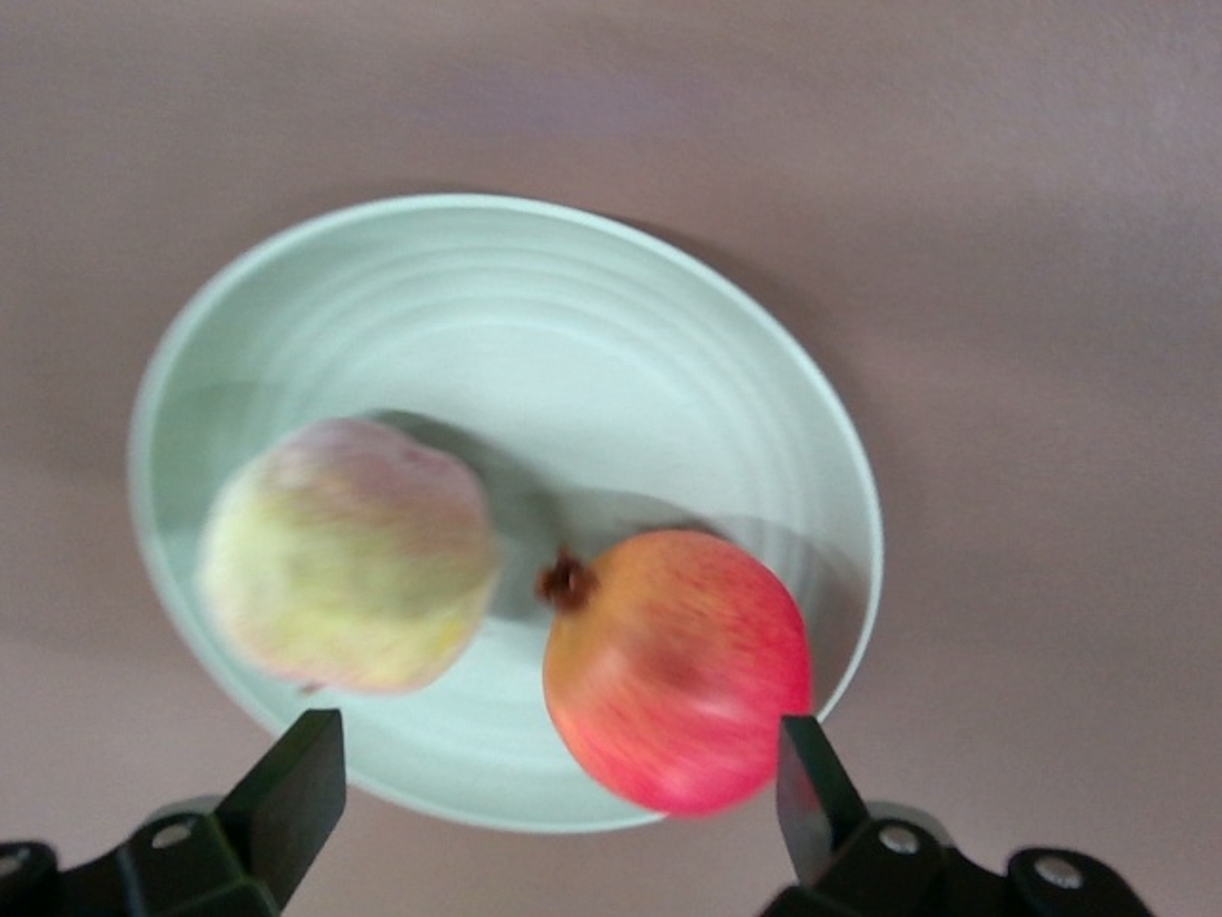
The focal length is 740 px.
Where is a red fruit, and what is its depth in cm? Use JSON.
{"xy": [676, 663], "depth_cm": 18.8}
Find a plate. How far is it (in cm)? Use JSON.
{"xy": [621, 396], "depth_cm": 21.9}
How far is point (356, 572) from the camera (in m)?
0.180
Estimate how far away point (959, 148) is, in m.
0.186
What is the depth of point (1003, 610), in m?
0.243
